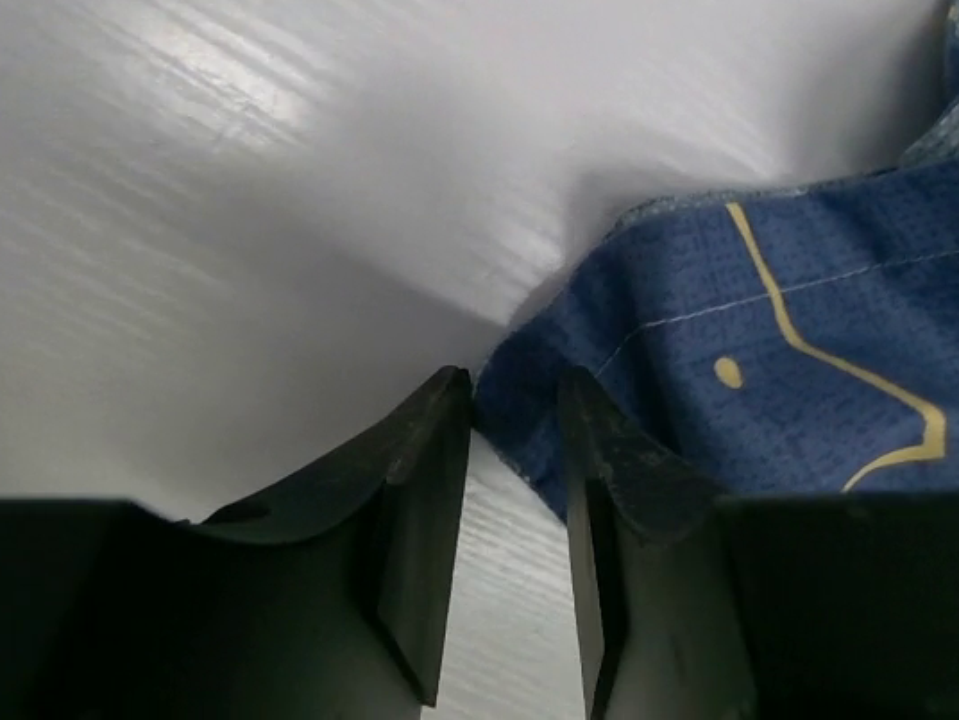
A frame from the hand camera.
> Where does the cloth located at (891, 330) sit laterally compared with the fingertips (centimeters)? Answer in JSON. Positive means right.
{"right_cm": 7.7}
